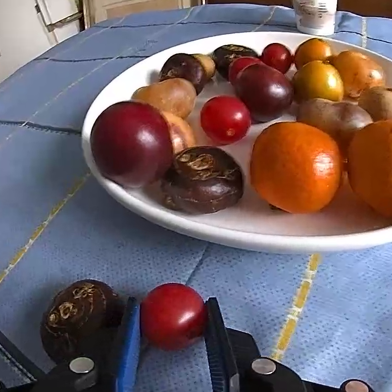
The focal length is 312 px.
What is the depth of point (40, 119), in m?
0.306
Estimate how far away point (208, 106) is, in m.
0.177
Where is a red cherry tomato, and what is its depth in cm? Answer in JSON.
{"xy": [173, 322], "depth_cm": 11.2}
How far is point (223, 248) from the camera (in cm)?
15.2
